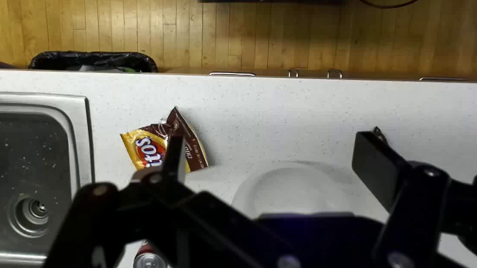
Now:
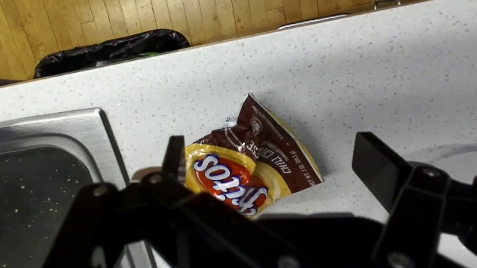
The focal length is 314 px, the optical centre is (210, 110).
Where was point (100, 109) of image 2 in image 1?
[85, 97]
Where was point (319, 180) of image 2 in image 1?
[206, 165]
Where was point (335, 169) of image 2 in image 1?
[220, 162]
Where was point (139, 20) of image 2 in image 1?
[124, 38]
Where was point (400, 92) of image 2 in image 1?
[260, 124]
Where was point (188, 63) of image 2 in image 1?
[146, 82]
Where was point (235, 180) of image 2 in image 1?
[158, 155]
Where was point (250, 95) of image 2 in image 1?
[175, 107]
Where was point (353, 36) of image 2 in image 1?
[239, 87]
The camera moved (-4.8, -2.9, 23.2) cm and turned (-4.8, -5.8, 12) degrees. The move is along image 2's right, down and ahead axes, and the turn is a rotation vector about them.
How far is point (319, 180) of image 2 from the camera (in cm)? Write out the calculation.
Match in image 1: (206, 165)
Lens distortion: small
Corrected for the turn = (206, 165) rotated by (4.8, 5.8, -12) degrees = (246, 135)
Parallax in x = 246 - 319 = -73 px
Pixels from centre = 246 - 210 = 36 px
Depth = (focal length · move right - pixels from centre · move ahead) / parallax = (314 · (-4.8) - 36 · 23.2) / (-73) = (-1507.2 - 835.2) / (-73) = -2342.4 / (-73) = 32.1 cm
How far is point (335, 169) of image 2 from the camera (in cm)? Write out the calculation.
Match in image 1: (220, 162)
Lens distortion: small
Corrected for the turn = (220, 162) rotated by (4.8, 5.8, -12) degrees = (259, 129)
Parallax in x = 259 - 335 = -76 px
Pixels from centre = 259 - 210 = 49 px
Depth = (focal length · move right - pixels from centre · move ahead) / parallax = (314 · (-4.8) - 49 · 23.2) / (-76) = (-1507.2 - 1136.8) / (-76) = -2644 / (-76) = 34.8 cm
